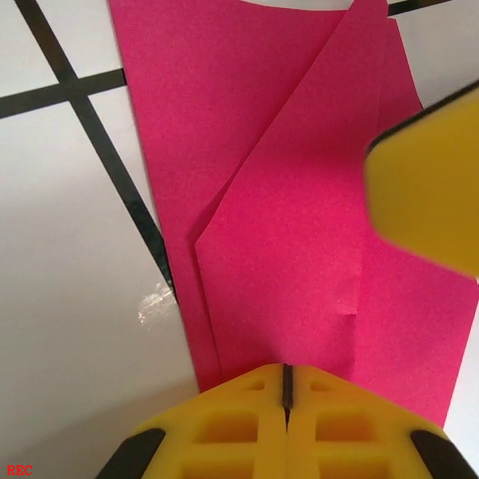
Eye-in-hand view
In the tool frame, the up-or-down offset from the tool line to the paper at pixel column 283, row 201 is 0.036 m up.
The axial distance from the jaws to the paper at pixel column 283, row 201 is 0.029 m.
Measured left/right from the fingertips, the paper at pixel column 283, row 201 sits 0.001 m to the left.
